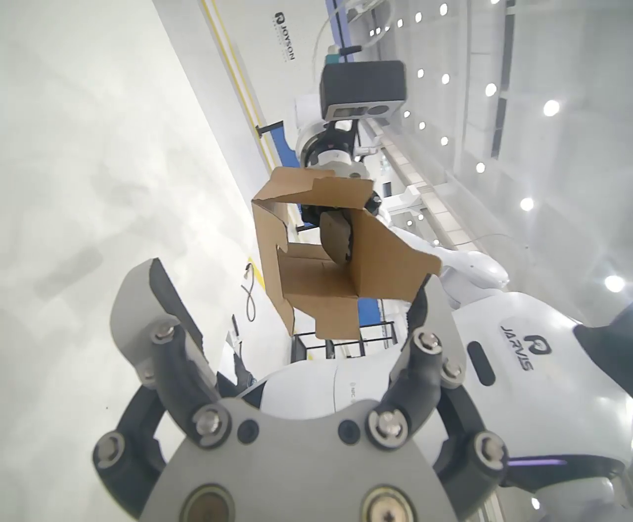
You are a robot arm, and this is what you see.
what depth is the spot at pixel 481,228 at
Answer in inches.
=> 175.3in
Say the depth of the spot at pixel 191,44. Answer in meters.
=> 1.751m
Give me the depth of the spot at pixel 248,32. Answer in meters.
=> 2.243m
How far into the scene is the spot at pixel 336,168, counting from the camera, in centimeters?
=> 25.8cm
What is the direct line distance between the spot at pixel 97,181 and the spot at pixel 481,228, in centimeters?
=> 562.0cm
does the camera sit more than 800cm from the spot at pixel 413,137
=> no
